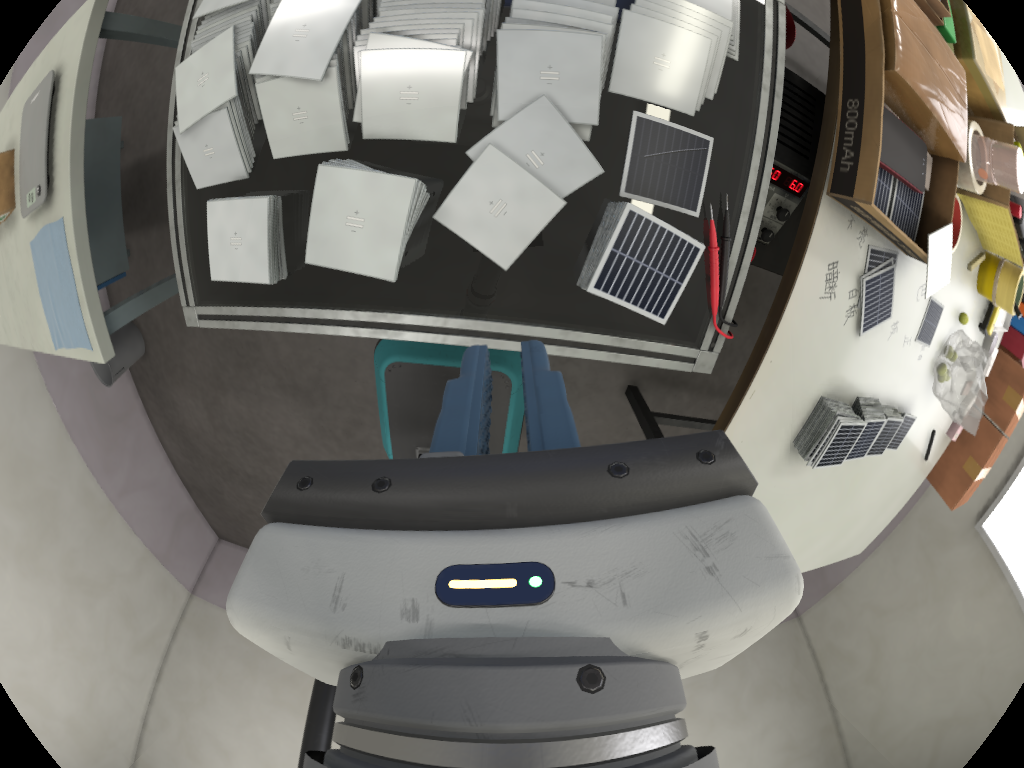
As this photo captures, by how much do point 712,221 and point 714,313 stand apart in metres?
0.094

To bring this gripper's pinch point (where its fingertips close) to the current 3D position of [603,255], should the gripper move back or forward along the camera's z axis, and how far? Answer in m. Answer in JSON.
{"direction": "forward", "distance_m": 0.099}

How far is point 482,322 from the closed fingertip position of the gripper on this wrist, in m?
0.173

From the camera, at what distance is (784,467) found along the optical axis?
0.415 metres

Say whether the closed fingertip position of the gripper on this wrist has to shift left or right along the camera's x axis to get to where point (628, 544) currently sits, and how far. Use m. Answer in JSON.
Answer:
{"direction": "right", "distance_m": 0.022}

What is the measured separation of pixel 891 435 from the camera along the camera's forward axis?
35.8cm

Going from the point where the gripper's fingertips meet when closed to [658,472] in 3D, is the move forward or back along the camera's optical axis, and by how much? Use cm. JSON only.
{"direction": "back", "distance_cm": 9.5}

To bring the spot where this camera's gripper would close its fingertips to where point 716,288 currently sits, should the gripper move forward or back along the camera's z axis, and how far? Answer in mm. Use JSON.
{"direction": "forward", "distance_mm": 136}

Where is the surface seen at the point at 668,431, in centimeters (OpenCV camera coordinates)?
(65.1, 19.8, 138.1)

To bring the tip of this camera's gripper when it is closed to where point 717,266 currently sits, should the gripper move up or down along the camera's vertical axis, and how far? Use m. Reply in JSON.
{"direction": "up", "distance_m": 0.101}

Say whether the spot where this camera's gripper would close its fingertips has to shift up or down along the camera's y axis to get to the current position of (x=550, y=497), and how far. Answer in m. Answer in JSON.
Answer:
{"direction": "down", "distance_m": 0.032}

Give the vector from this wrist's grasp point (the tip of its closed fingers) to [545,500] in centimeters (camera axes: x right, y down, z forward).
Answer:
(0.9, 3.2, -9.8)

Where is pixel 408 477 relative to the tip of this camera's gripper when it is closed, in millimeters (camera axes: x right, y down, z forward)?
(-20, 30, -90)

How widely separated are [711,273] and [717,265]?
10 mm

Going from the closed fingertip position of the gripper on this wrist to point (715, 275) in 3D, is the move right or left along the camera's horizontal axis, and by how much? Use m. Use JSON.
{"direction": "right", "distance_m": 0.197}

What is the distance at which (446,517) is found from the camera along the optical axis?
0.209 feet

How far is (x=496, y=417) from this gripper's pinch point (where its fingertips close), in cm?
83.1

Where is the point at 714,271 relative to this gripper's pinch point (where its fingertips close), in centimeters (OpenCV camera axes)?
(19.6, -9.7, 12.8)

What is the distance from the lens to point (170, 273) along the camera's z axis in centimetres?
94.3
